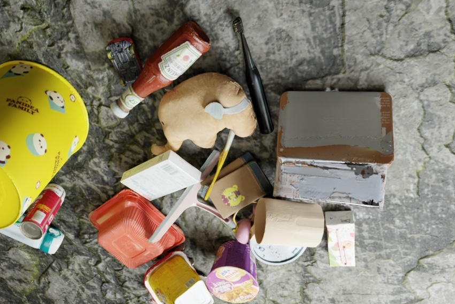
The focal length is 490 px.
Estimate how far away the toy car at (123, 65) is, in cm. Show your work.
Edges: (113, 39), (134, 81)
Actual size ≈ 8.2 cm
Size in pixels = √((134 − 113)² + (81 − 39)²) = 47 px
Distance = focal length × actual size ÷ size in pixels = 490 × 8.2 ÷ 47 = 85.5 cm
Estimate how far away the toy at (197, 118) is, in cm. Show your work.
Edges: (157, 117), (256, 117)
Actual size ≈ 17.5 cm
Size in pixels = 256 − 157 = 99 px
Distance = focal length × actual size ÷ size in pixels = 490 × 17.5 ÷ 99 = 86.6 cm
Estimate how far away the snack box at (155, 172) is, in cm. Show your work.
Edges: (120, 182), (201, 172)
Actual size ≈ 16.1 cm
Size in pixels = √((201 − 120)² + (182 − 172)²) = 82 px
Distance = focal length × actual size ÷ size in pixels = 490 × 16.1 ÷ 82 = 96.2 cm
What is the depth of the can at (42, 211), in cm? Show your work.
Edges: (58, 185), (27, 237)
Actual size ≈ 13.4 cm
Size in pixels = √((58 − 27)² + (237 − 185)²) = 61 px
Distance = focal length × actual size ÷ size in pixels = 490 × 13.4 ÷ 61 = 107.6 cm
